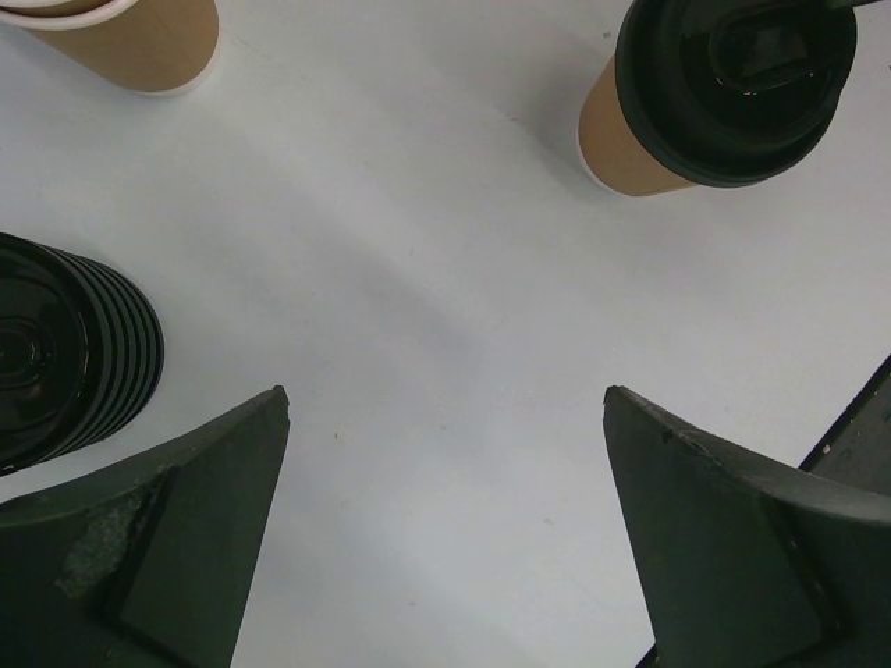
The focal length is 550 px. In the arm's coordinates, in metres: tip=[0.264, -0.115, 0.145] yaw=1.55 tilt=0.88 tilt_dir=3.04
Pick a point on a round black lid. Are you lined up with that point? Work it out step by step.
Round black lid: pixel (48, 330)
Spot straight below the gripper: (423, 371)
Offset right in the image ≈ -0.139 m
Offset up in the image ≈ 0.022 m
Image right, in the arm's axes = (cos(yaw), sin(yaw)) = (cos(1.55), sin(1.55)) = (0.021, 1.000)
Image up, in the arm's axes = (-sin(yaw), cos(yaw)) = (-1.000, 0.021)
Move = offset right · image right + offset up · image up = -0.139 · (0.021, 1.000) + 0.022 · (-1.000, 0.021) = (-0.025, -0.139) m
New position = tip + move = (0.264, -0.115) + (-0.025, -0.139) = (0.239, -0.254) m
Distance to move = √((-0.025)² + (-0.139)²) = 0.141 m
Lined up (within 0.02 m)? 0.141 ≥ 0.02, so no
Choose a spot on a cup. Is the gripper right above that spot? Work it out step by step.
Cup: pixel (716, 93)
Spot straight below the gripper: (423, 371)
Offset right in the image ≈ 0.099 m
Offset up in the image ≈ 0.102 m
Image right, in the arm's axes = (cos(yaw), sin(yaw)) = (cos(1.55), sin(1.55)) = (0.021, 1.000)
Image up, in the arm's axes = (-sin(yaw), cos(yaw)) = (-1.000, 0.021)
Move = offset right · image right + offset up · image up = 0.099 · (0.021, 1.000) + 0.102 · (-1.000, 0.021) = (-0.100, 0.101) m
New position = tip + move = (0.264, -0.115) + (-0.100, 0.101) = (0.164, -0.014) m
Distance to move = √((-0.100)² + 0.101²) = 0.142 m
Lined up (within 0.02 m)? 0.142 ≥ 0.02, so no
